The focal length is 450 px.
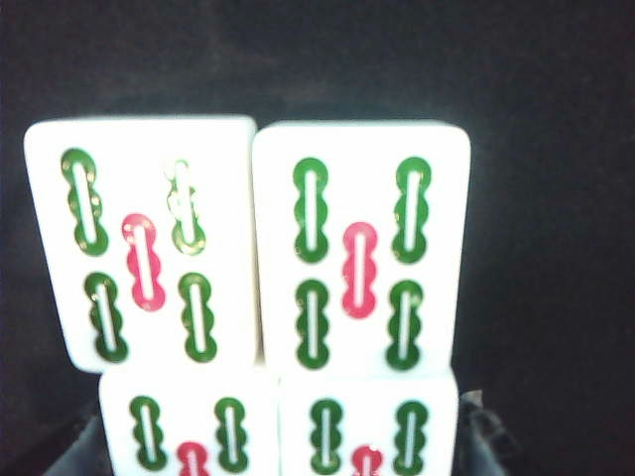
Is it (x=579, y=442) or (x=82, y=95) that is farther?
(x=579, y=442)

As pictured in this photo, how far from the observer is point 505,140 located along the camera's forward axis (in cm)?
8.6

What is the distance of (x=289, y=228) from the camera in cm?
7.1

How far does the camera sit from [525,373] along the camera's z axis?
0.102 meters

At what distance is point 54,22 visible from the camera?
0.268 ft

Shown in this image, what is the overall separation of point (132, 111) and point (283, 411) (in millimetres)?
63

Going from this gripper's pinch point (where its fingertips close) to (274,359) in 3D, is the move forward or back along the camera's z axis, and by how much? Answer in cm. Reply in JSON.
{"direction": "back", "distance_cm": 1.7}

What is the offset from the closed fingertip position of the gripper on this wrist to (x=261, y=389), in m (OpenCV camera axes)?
(-0.002, -0.011, -0.015)

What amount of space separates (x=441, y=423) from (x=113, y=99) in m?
0.086

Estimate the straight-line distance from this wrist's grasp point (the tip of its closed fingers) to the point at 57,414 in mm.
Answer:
58

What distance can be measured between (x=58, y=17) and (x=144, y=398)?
0.232ft

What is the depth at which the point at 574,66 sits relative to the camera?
82 mm

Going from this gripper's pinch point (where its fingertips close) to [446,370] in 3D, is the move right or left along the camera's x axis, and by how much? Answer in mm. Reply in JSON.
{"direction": "right", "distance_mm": 31}

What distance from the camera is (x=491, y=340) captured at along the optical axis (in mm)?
100

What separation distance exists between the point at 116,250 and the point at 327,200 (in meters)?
0.035

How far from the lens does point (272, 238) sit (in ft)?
0.234

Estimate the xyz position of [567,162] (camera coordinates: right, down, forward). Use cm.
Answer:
(4.6, -1.5, 8.7)

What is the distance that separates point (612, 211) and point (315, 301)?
2.48 inches

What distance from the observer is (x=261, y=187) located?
0.069 m

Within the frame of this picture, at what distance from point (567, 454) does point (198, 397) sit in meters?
0.089

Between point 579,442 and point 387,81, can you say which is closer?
point 387,81

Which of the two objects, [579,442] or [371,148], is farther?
[579,442]

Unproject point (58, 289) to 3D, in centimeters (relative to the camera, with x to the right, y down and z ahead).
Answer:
(-4.5, 0.8, 7.6)

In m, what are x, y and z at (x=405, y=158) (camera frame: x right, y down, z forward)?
(0.012, -0.012, 0.067)

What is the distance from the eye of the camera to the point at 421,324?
7.6cm
